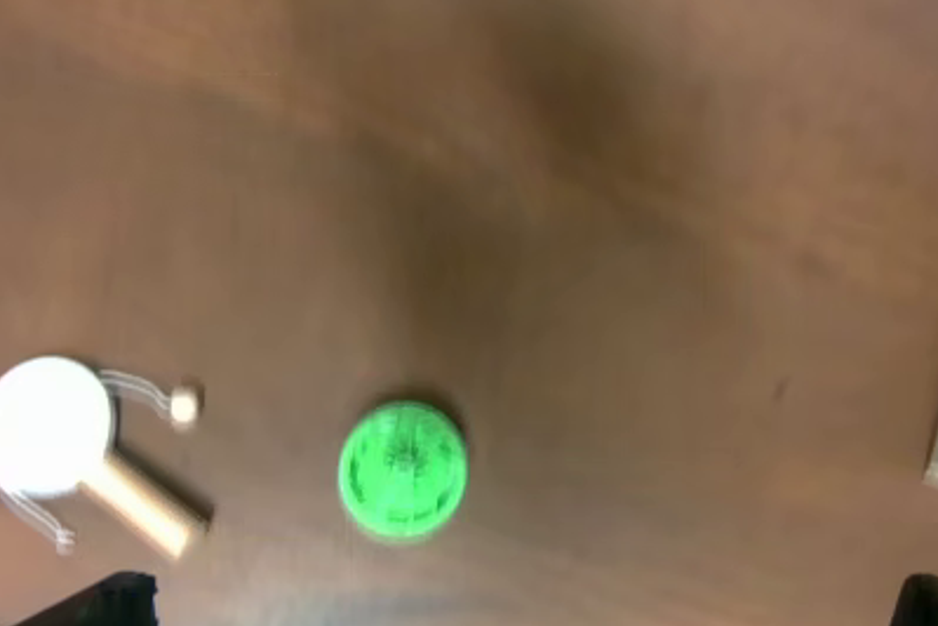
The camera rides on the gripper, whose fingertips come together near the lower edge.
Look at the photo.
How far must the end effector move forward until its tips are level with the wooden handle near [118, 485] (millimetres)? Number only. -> 177
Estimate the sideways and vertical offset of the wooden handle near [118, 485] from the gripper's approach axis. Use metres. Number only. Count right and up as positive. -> -0.157, -0.112
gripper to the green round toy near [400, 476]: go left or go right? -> left
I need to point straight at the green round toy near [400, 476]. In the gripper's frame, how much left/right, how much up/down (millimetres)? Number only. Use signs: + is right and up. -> -45, -111
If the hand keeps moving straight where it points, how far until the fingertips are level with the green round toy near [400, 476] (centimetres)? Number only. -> 18.3
